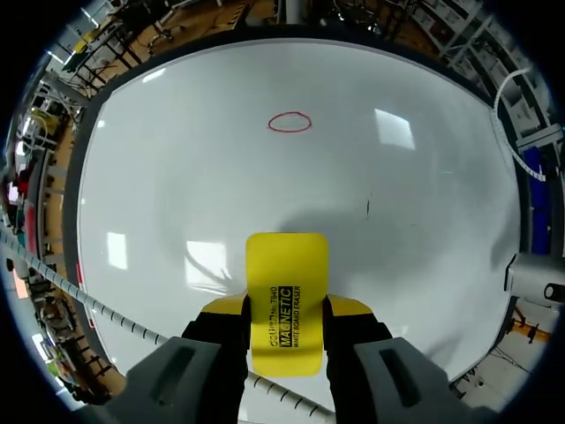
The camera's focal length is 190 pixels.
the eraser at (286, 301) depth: 3.7 in.
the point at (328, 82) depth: 6.5 in.
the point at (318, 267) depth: 3.9 in.
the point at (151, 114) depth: 6.7 in.
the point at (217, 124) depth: 6.5 in.
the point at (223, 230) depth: 6.3 in.
